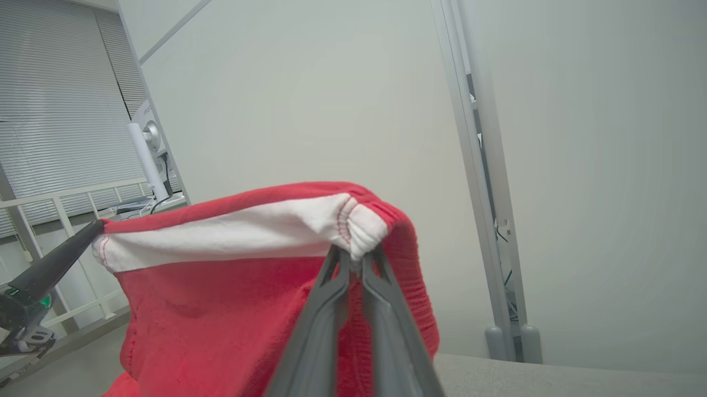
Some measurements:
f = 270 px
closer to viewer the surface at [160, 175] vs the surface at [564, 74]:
surface at [564, 74]
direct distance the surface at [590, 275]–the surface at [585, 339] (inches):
6
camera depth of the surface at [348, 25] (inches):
24
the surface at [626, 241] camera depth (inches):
19
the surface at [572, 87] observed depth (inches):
18
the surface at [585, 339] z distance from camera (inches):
22
